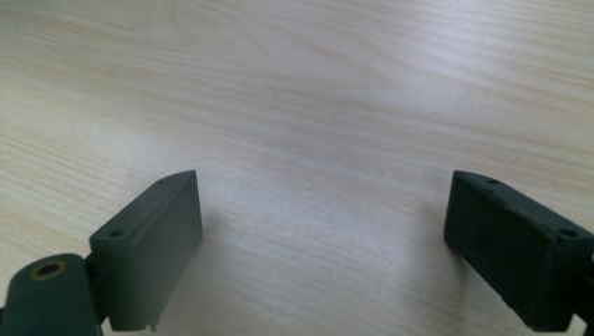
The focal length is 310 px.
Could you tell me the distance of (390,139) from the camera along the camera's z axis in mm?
121

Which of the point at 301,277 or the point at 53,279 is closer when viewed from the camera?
the point at 53,279

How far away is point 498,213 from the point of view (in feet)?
0.230

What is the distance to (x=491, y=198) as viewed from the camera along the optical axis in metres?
0.072

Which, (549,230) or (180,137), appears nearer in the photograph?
(549,230)

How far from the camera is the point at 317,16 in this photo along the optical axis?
0.512ft

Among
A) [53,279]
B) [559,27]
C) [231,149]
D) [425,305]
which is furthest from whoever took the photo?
[559,27]

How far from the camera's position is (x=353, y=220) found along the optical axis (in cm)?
10.5

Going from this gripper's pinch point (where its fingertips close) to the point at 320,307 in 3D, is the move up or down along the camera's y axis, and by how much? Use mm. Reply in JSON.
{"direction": "down", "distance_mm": 36}

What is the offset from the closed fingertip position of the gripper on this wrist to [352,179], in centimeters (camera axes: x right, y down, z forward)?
(1.2, -0.2, 0.0)

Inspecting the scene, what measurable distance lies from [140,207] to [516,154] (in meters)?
0.131

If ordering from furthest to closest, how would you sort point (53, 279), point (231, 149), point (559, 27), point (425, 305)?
point (559, 27) > point (231, 149) > point (425, 305) > point (53, 279)

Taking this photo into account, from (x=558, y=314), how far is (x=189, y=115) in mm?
127

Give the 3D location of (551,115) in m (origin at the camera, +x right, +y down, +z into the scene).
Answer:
(0.107, -0.022, 0.126)

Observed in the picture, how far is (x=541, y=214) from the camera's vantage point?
64 millimetres

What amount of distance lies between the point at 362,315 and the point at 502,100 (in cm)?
10.8

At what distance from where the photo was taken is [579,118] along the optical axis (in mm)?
125

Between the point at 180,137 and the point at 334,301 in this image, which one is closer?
the point at 334,301

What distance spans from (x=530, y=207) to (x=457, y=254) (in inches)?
1.47

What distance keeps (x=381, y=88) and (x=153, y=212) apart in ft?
0.346

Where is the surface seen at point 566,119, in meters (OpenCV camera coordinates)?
(0.112, -0.020, 0.125)

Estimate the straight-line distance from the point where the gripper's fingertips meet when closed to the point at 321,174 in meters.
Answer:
0.004

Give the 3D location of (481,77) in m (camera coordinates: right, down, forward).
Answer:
(0.083, -0.041, 0.137)

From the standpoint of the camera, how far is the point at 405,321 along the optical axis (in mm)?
91

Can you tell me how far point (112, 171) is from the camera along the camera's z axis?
4.47 inches

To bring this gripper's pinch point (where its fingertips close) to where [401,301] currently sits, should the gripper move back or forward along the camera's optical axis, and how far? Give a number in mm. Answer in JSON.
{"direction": "back", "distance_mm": 19}

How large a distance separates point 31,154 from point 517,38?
221 mm
